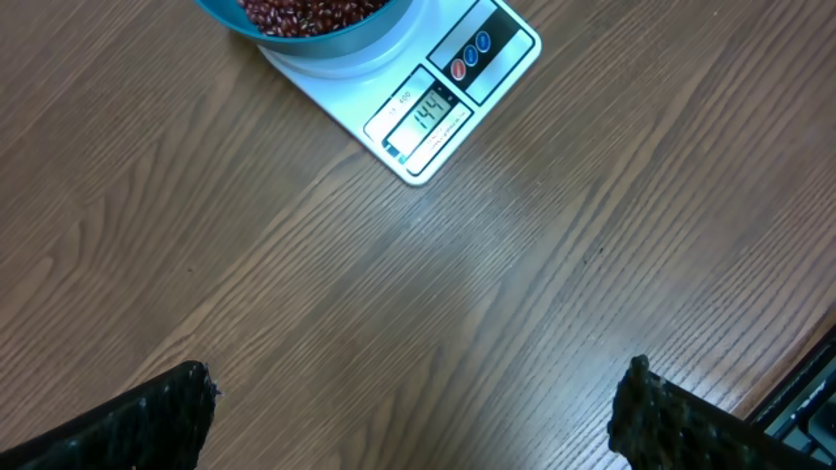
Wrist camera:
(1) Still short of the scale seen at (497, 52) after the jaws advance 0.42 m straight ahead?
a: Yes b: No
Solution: b
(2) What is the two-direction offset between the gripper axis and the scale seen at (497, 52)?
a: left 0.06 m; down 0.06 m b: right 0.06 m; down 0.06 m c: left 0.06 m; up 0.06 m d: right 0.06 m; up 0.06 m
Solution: d
